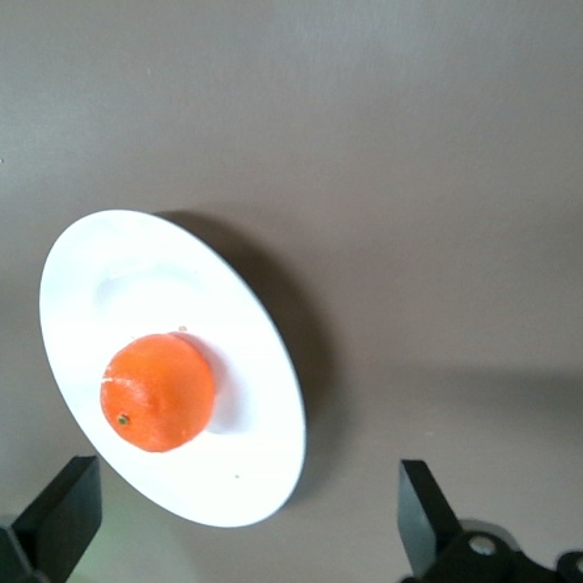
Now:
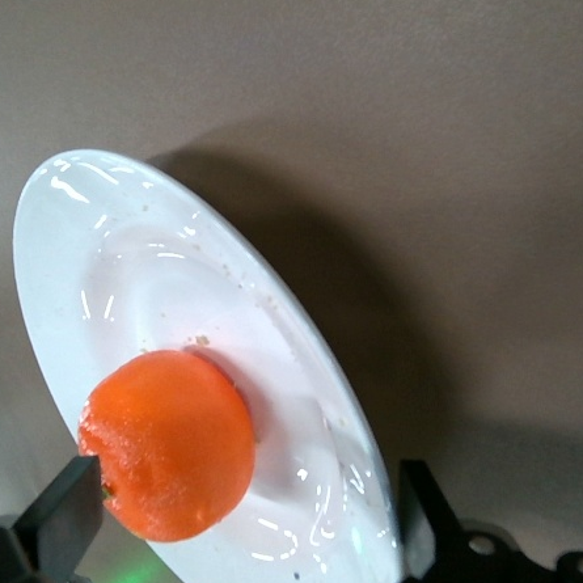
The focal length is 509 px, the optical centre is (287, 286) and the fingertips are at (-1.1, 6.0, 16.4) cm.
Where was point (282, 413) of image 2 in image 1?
[234, 373]
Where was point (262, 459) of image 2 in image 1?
[218, 403]
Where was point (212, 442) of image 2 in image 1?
[194, 389]
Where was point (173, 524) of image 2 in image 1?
[167, 437]
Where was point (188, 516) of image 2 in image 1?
[177, 432]
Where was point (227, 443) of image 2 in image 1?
[202, 390]
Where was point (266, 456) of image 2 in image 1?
[220, 401]
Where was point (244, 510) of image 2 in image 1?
[202, 436]
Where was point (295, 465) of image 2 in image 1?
[240, 406]
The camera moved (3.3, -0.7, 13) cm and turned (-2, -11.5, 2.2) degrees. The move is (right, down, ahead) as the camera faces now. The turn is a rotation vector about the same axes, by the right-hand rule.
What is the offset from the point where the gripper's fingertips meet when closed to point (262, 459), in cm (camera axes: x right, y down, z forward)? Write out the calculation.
Match in image 1: (218, 403)
Lens distortion: small
Corrected for the turn = (218, 403) rotated by (2, 11.5, -2.2) degrees = (325, 384)
Shift in y = 384 - 459 = -75 px
Pixels from centre = 384 - 286 = 98 px
Depth = (focal length * move down - pixels from centre * move ahead) / shift = (509 * (-0.7) - 98 * 13) / (-75) = (-356.3 - 1274) / (-75) = -1630.3 / (-75) = 21.7 cm
Right of the camera = (x - centre x) * depth / focal length = (262 - 287) * 21.7 / 509 = -1.1 cm
Down from the camera = (y - centre y) * depth / focal length = (459 - 286) * 21.7 / 509 = 7.4 cm
Offset = (right, down, depth) - fingertips = (-1.1, 7.4, 21.7) - (-1.1, 6.0, 16.4) = (0.0, 1.4, 5.3) cm
Is that point where the fingertips would close? no
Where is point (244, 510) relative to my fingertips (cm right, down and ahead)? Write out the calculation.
Match in image 1: (202, 436)
Lens distortion: small
Corrected for the turn = (202, 436) rotated by (2, 11.5, -2.2) degrees = (311, 416)
Shift in y = 416 - 510 = -94 px
Pixels from centre = 416 - 286 = 130 px
Depth = (focal length * move down - pixels from centre * move ahead) / shift = (509 * (-0.7) - 130 * 13) / (-94) = (-356.3 - 1690) / (-94) = -2046.3 / (-94) = 21.8 cm
Right of the camera = (x - centre x) * depth / focal length = (244 - 287) * 21.8 / 509 = -1.8 cm
Down from the camera = (y - centre y) * depth / focal length = (510 - 286) * 21.8 / 509 = 9.6 cm
Offset = (right, down, depth) - fingertips = (-1.8, 9.6, 21.8) - (-1.1, 6.0, 16.4) = (-0.7, 3.6, 5.4) cm
Is that point where the fingertips would close? no
